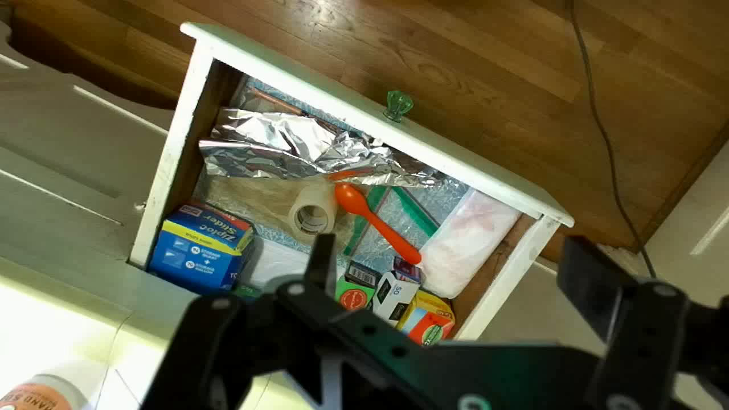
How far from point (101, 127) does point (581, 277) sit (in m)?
0.87

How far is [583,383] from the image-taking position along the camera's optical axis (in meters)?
0.08

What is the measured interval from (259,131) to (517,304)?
83.5 centimetres

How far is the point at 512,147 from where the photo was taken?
48.17 inches

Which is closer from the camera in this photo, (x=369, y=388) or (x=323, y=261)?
(x=369, y=388)

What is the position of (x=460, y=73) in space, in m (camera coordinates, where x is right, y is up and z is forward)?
(0.257, 0.368, 1.154)

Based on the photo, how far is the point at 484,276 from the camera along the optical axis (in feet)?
1.77

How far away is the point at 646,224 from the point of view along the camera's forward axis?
1267mm

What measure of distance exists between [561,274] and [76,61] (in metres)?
1.40

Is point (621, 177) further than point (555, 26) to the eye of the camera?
Yes

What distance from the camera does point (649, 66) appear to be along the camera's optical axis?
110.5 cm

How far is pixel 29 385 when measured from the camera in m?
0.41

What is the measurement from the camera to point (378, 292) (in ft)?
1.82

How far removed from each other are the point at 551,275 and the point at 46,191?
127.5 centimetres

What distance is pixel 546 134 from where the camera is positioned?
1.21 m

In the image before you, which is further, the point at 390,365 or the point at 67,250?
the point at 67,250

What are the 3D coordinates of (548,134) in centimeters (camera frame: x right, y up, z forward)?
(52.1, 20.9, 120.6)

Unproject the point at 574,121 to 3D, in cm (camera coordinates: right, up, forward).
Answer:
(58.7, 24.1, 118.6)

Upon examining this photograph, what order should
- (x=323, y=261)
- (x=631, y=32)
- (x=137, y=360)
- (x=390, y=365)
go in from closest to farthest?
1. (x=390, y=365)
2. (x=323, y=261)
3. (x=137, y=360)
4. (x=631, y=32)

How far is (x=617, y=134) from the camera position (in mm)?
1179

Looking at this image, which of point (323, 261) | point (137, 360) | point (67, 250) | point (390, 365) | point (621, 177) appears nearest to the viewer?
point (390, 365)

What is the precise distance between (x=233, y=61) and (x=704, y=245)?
3.972ft
